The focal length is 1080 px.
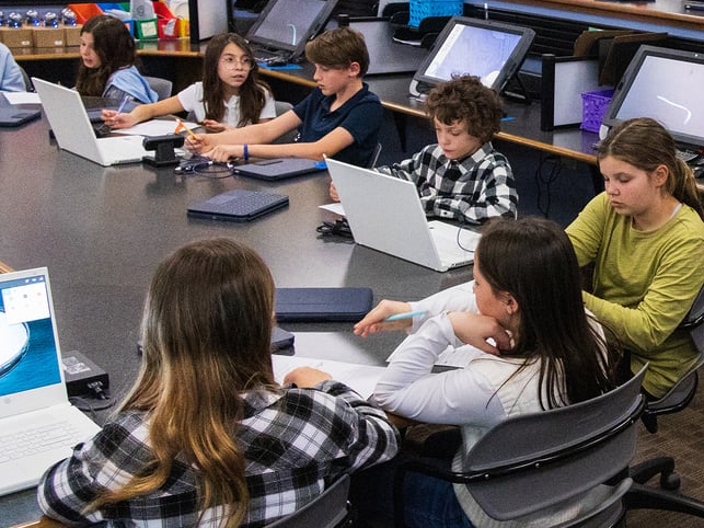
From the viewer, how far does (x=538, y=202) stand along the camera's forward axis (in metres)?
4.65

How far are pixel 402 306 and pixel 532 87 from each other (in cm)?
286

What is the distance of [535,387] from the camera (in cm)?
174

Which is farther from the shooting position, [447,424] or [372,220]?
[372,220]

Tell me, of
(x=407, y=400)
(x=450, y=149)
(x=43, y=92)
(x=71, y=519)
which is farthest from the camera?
(x=43, y=92)

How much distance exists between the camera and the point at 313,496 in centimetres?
147

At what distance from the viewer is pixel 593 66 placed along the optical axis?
413cm

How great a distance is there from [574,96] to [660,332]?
191 cm

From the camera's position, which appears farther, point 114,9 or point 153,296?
point 114,9

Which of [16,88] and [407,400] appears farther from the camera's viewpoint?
[16,88]

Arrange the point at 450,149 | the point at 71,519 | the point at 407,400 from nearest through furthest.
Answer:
the point at 71,519 → the point at 407,400 → the point at 450,149

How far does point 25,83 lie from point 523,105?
7.08ft

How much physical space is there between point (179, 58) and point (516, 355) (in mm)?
4585

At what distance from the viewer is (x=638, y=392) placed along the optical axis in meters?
1.83

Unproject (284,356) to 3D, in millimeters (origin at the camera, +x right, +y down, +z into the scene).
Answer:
(-123, 168, 1962)

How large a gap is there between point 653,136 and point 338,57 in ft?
4.44

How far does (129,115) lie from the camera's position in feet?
12.7

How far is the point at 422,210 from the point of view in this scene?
2334mm

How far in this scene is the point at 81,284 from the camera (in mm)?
2332

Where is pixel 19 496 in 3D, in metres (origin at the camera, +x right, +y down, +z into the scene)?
(-0.47, 0.33, 1.51)

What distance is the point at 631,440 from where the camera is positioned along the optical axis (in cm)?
182

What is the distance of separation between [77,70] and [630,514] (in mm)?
4103

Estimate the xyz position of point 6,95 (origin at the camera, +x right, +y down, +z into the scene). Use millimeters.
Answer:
(-1433, -697, 4424)
